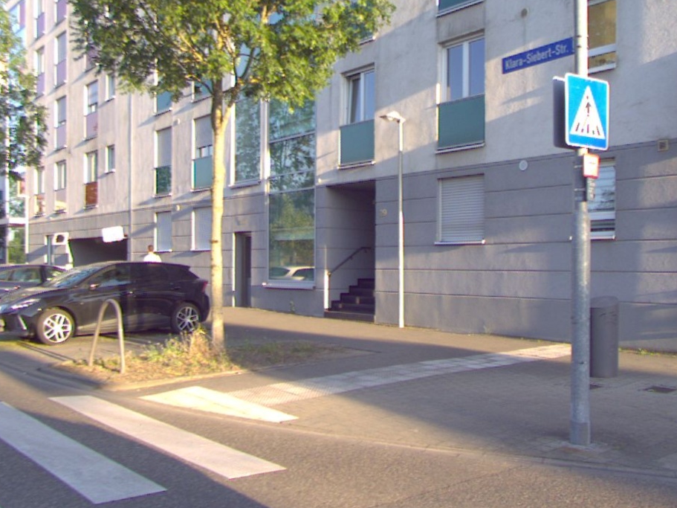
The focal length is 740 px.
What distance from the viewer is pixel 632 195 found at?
12500mm

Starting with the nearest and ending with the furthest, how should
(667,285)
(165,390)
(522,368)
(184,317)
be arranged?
1. (165,390)
2. (522,368)
3. (667,285)
4. (184,317)

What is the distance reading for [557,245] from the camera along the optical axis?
13504 mm

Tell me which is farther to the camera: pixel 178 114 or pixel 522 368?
pixel 178 114

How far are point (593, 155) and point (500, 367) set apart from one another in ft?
15.7

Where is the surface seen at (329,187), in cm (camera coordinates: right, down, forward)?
(-22, -162, 1877)

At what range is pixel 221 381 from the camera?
9.23 meters

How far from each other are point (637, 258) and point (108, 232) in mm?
20622

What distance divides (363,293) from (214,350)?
818 centimetres

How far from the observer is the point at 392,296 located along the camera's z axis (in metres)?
16.9

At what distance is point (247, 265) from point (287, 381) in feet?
43.9

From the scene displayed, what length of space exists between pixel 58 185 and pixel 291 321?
21.1m

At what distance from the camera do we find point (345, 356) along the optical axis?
11206 mm

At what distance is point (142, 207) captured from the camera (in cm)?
2695

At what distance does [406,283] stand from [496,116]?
4.05 m

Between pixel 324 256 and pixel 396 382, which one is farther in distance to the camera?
pixel 324 256

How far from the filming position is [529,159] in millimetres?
14117

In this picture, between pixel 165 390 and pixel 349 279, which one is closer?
pixel 165 390

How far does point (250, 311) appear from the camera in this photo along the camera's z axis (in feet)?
65.2

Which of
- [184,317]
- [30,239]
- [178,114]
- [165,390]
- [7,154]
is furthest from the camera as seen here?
[30,239]

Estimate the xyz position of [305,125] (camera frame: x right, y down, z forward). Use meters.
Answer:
(-0.88, -3.33, 19.97)

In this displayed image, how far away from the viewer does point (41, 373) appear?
33.1 ft

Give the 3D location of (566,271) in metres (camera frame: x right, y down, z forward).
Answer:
(4.14, 0.30, 13.48)
